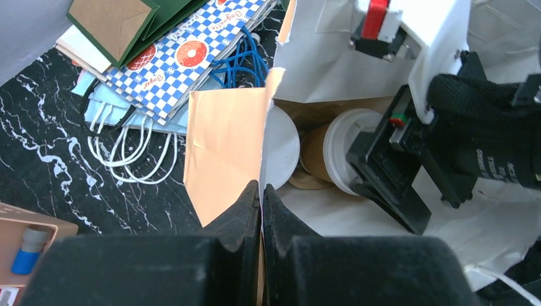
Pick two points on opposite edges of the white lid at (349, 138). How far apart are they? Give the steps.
Physical size ≈ 7.5 cm
Endpoints: (335, 183), (359, 109)
Size in pixels = √((359 - 335)² + (183 - 109)²) = 78 px
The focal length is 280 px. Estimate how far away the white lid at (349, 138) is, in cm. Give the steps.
Distance from the camera = focal length × physical size / size in pixels = 280 × 7.5 / 78 = 26.9 cm
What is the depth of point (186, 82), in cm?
37.9
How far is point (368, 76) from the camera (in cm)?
22.0
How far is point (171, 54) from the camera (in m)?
0.398
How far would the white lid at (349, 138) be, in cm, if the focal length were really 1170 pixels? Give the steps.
Distance from the camera = focal length × physical size / size in pixels = 1170 × 7.5 / 78 = 112.5 cm
